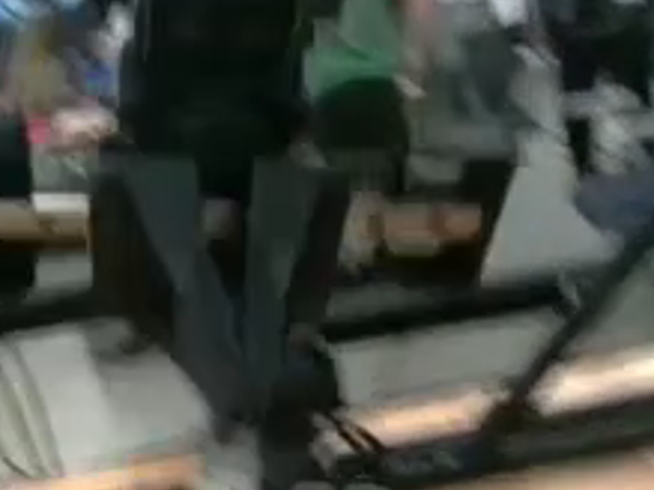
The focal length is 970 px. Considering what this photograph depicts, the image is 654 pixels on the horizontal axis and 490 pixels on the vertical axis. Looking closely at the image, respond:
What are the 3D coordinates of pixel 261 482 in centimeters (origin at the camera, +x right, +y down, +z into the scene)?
(-5.4, 19.1, 76.2)

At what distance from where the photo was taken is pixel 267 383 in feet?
0.796

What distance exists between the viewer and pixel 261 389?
0.792ft

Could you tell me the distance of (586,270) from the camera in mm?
1036

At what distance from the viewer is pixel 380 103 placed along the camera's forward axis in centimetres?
30.8

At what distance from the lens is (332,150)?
11.67 inches

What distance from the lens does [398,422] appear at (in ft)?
2.757

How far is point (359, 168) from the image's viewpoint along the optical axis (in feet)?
0.975

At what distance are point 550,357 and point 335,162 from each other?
49.3cm

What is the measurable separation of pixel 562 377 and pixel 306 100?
0.605 m

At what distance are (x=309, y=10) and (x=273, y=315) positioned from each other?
0.087 m

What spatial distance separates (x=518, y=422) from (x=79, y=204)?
567mm

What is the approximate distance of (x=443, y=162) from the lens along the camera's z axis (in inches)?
11.92

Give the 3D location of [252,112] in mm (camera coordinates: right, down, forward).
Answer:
(-23, -39, 293)

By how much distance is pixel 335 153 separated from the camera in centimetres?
29.6

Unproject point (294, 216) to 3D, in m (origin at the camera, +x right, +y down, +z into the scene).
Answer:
(-0.010, -0.007, 0.271)
